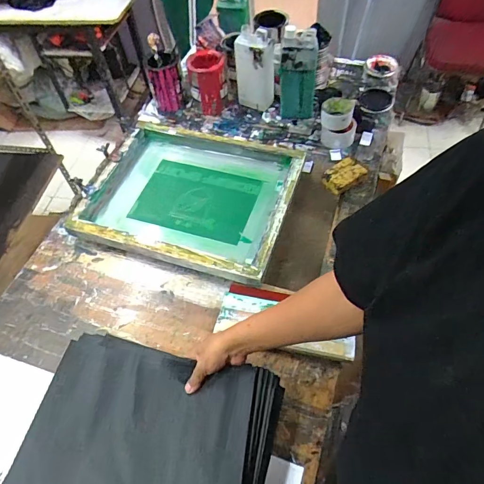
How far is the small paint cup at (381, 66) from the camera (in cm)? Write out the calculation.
Opposite edges: (364, 66), (398, 66)
Actual span ≈ 11.5 cm
Apparent span = 398 − 364 = 34 px
Focal length ≈ 370 px
Depth = focal length × actual span ÷ apparent span = 370 × 11.5 ÷ 34 = 125.1 cm
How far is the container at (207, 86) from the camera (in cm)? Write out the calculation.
Opposite edges: (206, 48), (206, 115)
Actual span ≈ 20.0 cm
Apparent span = 115 − 48 = 67 px
Depth = focal length × actual span ÷ apparent span = 370 × 20.0 ÷ 67 = 110.4 cm
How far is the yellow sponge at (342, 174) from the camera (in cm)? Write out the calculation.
Opposite edges: (326, 188), (359, 163)
Actual span ≈ 10.8 cm
Apparent span = √((359 − 326)² + (188 − 163)²) = 41 px
Depth = focal length × actual span ÷ apparent span = 370 × 10.8 ÷ 41 = 97.5 cm
